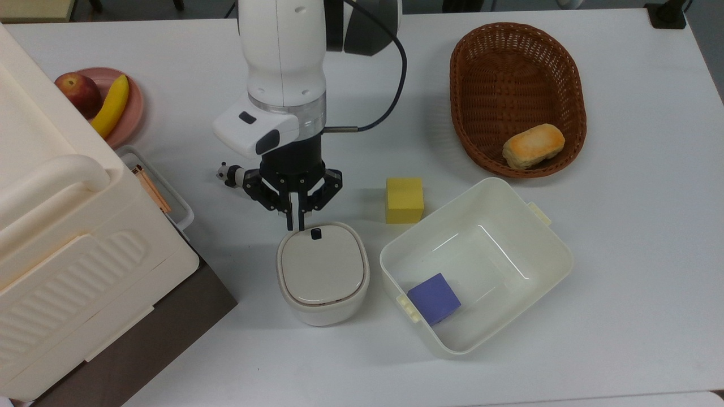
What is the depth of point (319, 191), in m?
0.691
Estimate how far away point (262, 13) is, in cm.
46.8
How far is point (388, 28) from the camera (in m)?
0.570
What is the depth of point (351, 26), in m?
0.560
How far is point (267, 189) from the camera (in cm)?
68.4
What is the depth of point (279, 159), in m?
0.594
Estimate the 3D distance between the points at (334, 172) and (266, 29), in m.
0.235
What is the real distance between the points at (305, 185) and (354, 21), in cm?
20.9
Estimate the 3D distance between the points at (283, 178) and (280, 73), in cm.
16.4
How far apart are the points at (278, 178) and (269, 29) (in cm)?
21.1
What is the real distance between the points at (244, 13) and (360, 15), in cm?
13.4
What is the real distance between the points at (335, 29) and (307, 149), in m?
0.139
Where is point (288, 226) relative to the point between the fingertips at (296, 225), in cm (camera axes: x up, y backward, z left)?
-0.1, 1.6, 0.9
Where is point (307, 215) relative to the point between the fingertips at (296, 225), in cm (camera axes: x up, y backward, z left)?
1.5, 2.4, -1.9
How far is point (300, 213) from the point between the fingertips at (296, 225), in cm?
3.7
